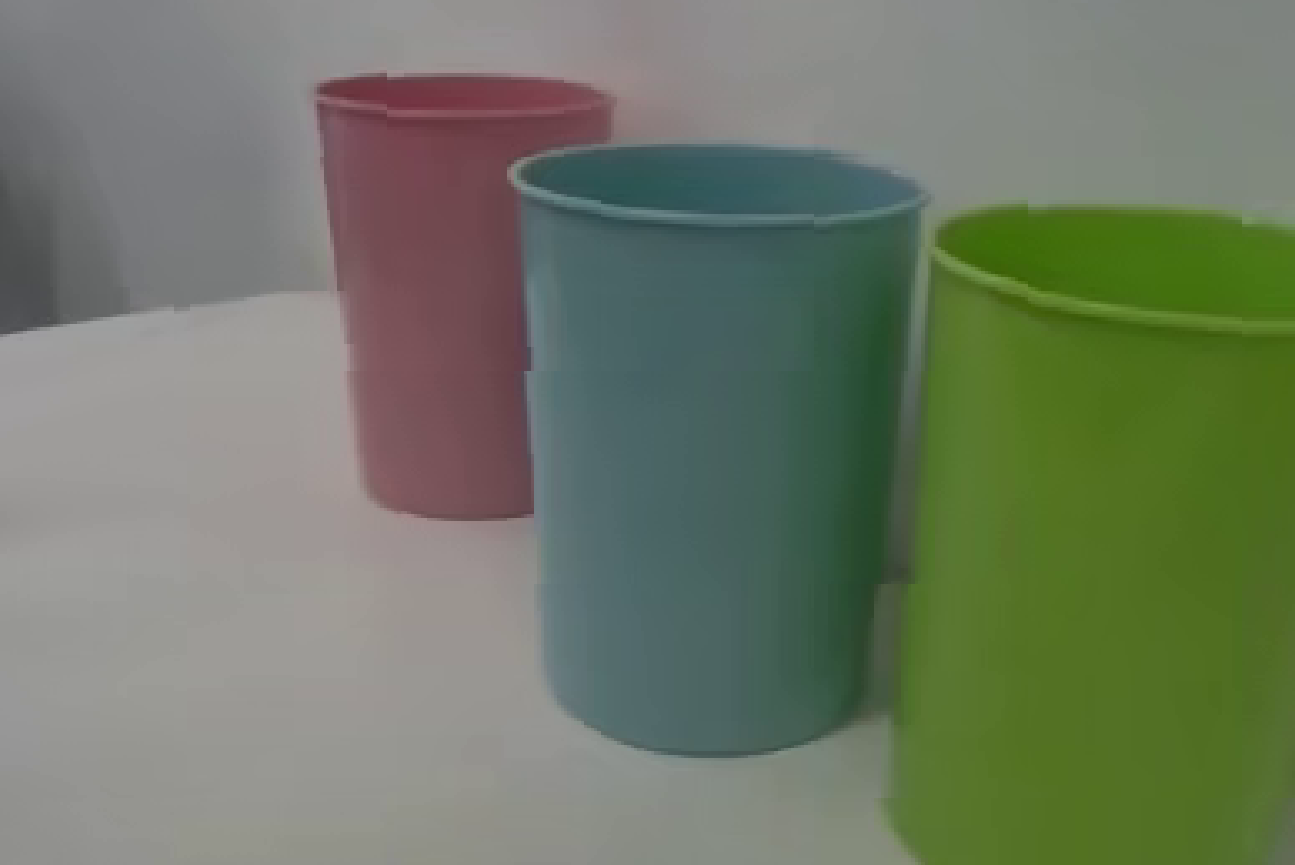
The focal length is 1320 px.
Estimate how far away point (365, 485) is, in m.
0.774
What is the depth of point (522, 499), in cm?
75.2
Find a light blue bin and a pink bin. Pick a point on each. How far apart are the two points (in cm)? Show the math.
Light blue bin: pixel (712, 455), depth ≈ 48.8 cm
Pink bin: pixel (448, 302), depth ≈ 69.2 cm
Offset in the image plane ≈ 17.7 cm
Depth offset = 69.2 - 48.8 = 20.4 cm
Straight-line distance = sqrt(offset in the image plane^2 + depth offset^2) = sqrt(17.7^2 + 20.4^2) = 27.0 cm
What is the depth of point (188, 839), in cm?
48.2
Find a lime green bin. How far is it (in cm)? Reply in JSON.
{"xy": [1149, 572], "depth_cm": 39.4}
